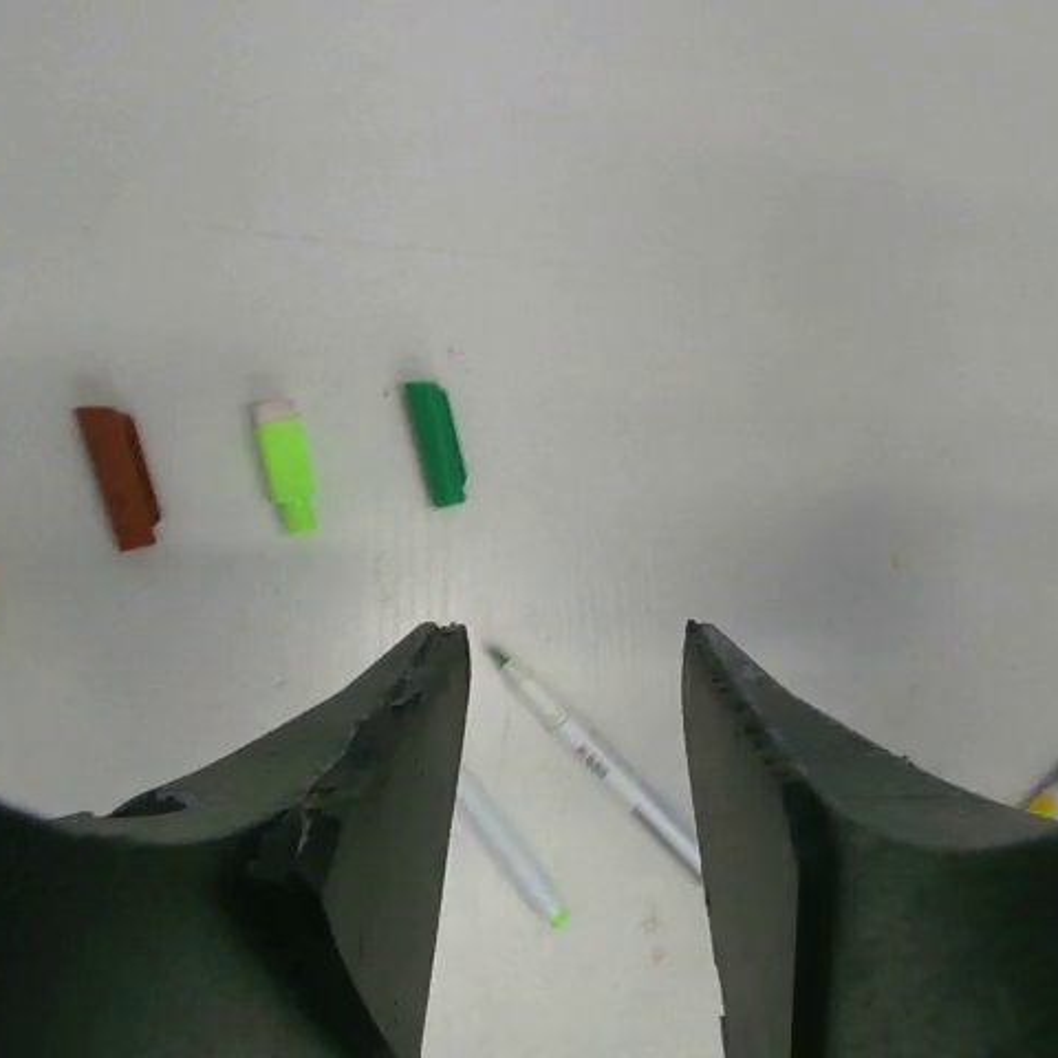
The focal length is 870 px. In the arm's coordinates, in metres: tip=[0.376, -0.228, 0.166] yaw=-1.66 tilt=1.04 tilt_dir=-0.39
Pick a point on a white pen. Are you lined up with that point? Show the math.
White pen: pixel (567, 728)
Going straight down, the gripper lands at: (373, 630)
Error right in the image ≈ 0.069 m
Error up in the image ≈ -0.035 m
Image right, in the arm's axes = (cos(yaw), sin(yaw)) = (cos(-1.66), sin(-1.66)) = (-0.089, -0.996)
Image up, in the arm's axes = (-sin(yaw), cos(yaw)) = (0.996, -0.089)
Move = error right × image right + error up × image up = 0.069 × (-0.089, -0.996) + (-0.035) × (0.996, -0.089) = (-0.041, -0.066) m
Goal = tip + move = (0.376, -0.228) + (-0.041, -0.066) = (0.335, -0.294) m
Distance to move = √((-0.041)² + (-0.066)²) = 0.078 m
Lined up (within 0.02 m)? 0.078 ≥ 0.02, so no
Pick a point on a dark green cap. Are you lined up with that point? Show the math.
Dark green cap: pixel (430, 413)
Going straight down, the gripper lands at: (373, 630)
Error right in the image ≈ 0.013 m
Error up in the image ≈ 0.069 m
Image right, in the arm's axes = (cos(yaw), sin(yaw)) = (cos(-1.66), sin(-1.66)) = (-0.089, -0.996)
Image up, in the arm's axes = (-sin(yaw), cos(yaw)) = (0.996, -0.089)
Move = error right × image right + error up × image up = 0.013 × (-0.089, -0.996) + 0.069 × (0.996, -0.089) = (0.068, -0.019) m
Goal = tip + move = (0.376, -0.228) + (0.068, -0.019) = (0.444, -0.247) m
Distance to move = √(0.068² + (-0.019)²) = 0.071 m
Lined up (within 0.02 m)? 0.071 ≥ 0.02, so no
